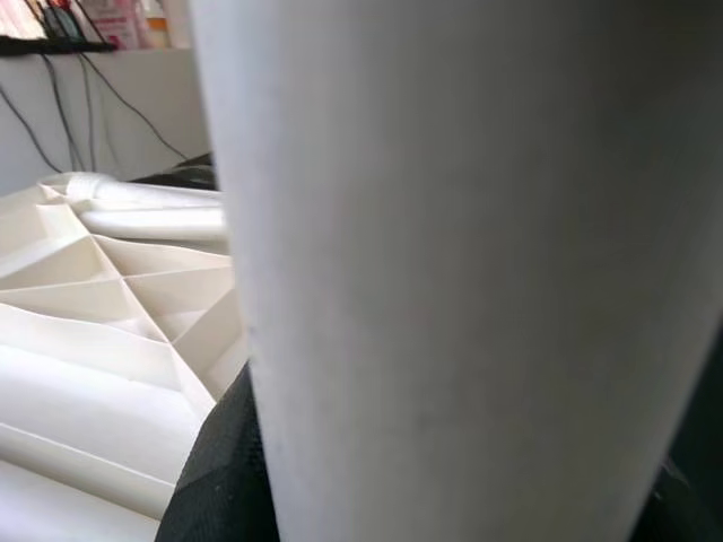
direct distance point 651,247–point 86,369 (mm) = 214
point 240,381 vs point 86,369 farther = point 86,369
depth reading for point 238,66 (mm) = 46
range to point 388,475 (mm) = 58
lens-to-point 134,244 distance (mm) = 294
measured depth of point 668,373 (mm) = 62
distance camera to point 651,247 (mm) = 49
